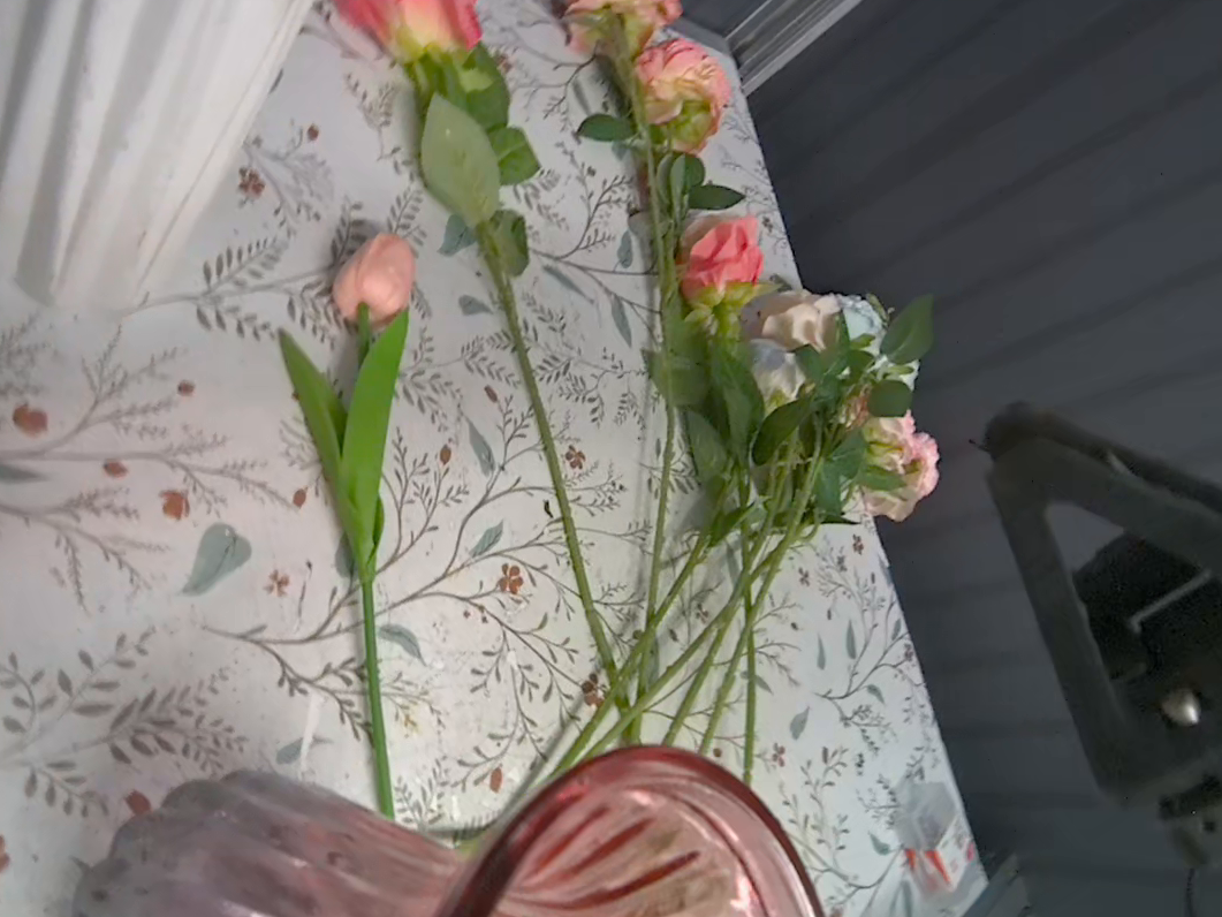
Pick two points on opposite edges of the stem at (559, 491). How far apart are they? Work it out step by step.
Physical span ≈ 24.9 cm
Opposite edges: (486, 232), (615, 686)
Span in the image = √((615 - 486)² + (686 - 232)²) = 472 px
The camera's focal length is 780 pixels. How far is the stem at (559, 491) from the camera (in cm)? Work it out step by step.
Distance from the camera = focal length × physical span / span in the image = 780 × 24.9 / 472 = 41.1 cm
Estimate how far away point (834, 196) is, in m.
0.719
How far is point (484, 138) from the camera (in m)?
0.422
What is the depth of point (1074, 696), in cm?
18.6
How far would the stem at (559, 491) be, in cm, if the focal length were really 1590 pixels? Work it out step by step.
Distance from the camera = focal length × physical span / span in the image = 1590 × 24.9 / 472 = 83.9 cm
